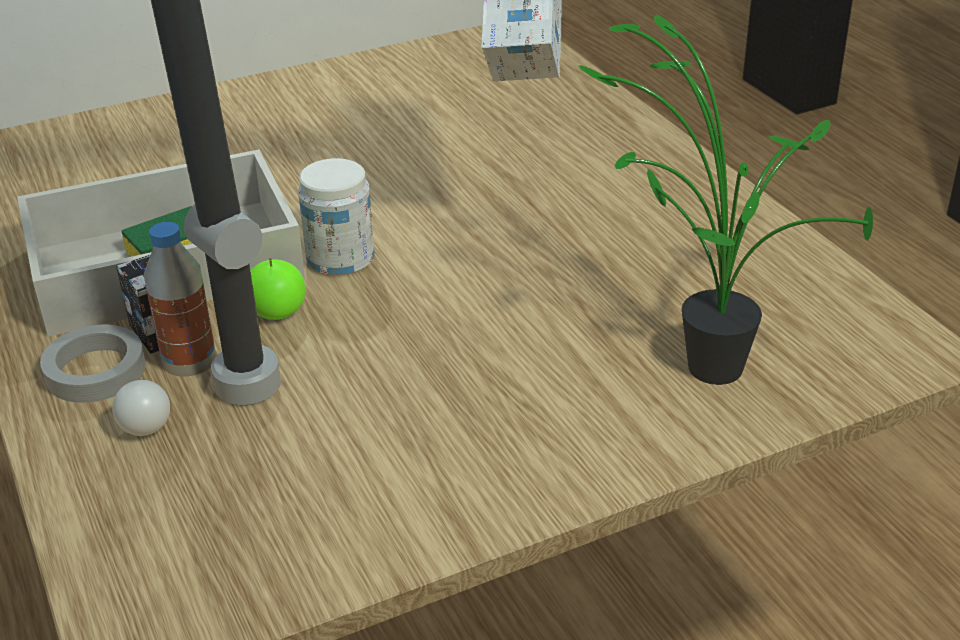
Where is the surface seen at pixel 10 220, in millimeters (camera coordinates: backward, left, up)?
(-1664, 607, 129)

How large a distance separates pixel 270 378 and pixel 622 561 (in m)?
1.045

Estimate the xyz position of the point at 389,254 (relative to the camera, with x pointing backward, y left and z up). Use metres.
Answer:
(-1.579, 0.111, 0.080)

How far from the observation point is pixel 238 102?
192.7 cm

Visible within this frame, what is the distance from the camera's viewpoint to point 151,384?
4.255 ft

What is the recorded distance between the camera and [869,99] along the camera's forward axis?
3.604 meters

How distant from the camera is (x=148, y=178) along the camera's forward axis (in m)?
1.604

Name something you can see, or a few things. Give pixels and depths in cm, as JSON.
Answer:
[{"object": "ball", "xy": [141, 407], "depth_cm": 127.8}]

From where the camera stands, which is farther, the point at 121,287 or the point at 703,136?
the point at 703,136

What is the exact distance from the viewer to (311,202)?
4.877 feet

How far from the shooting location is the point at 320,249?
151.9 centimetres

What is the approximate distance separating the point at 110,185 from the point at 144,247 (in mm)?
110

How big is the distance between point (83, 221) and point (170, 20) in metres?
0.566

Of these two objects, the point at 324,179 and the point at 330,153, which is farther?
the point at 330,153

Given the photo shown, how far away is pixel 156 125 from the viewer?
1.872 m

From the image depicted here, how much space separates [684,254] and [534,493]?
0.458 m

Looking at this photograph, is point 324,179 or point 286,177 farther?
point 286,177

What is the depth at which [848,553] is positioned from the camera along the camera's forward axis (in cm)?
221.4
